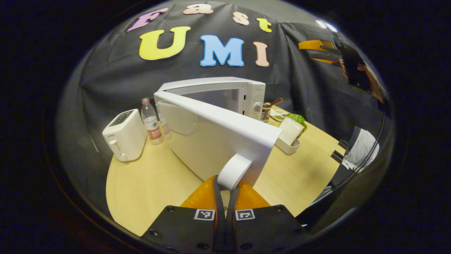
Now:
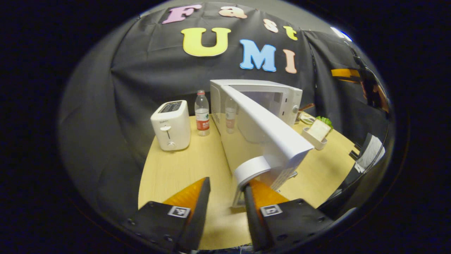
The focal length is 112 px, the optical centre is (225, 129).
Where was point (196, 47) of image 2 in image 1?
[151, 50]
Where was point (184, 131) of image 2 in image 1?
[131, 142]
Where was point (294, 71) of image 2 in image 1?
[266, 64]
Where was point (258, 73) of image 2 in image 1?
[222, 69]
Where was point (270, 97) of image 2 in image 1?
[228, 95]
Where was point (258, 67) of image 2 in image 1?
[222, 62]
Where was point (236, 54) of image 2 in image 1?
[196, 52]
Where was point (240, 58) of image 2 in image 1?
[200, 55]
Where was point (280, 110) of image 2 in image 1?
[239, 110]
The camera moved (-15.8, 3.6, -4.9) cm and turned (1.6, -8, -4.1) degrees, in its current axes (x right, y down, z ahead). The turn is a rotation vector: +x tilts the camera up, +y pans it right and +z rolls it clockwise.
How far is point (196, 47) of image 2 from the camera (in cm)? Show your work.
In image 1: (151, 50)
Lens distortion: too large to triangulate
Depth ≈ 52.8 cm
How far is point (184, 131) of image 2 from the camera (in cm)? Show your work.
In image 1: (131, 142)
Lens distortion: too large to triangulate
Depth ≈ 40.6 cm
